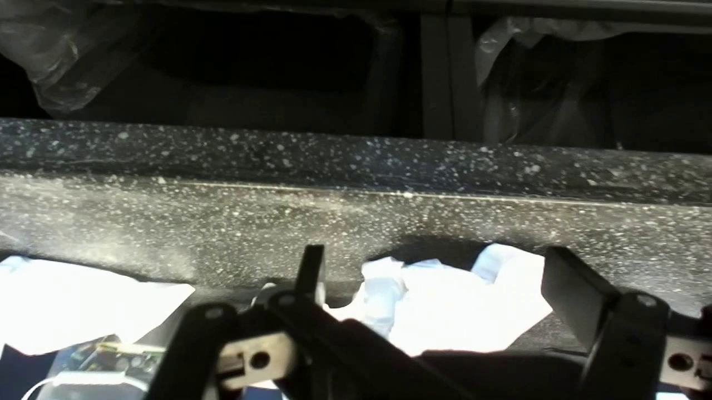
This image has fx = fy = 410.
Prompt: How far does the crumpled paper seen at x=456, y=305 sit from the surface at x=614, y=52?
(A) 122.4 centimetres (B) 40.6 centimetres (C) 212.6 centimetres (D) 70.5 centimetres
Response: D

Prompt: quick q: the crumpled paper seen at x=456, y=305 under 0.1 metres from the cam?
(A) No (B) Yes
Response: A

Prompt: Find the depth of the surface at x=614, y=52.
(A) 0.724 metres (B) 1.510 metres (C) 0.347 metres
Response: A

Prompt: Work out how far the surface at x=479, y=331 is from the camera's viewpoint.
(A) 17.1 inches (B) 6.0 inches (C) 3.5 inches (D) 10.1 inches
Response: D

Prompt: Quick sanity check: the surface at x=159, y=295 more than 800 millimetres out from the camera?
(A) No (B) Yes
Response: A

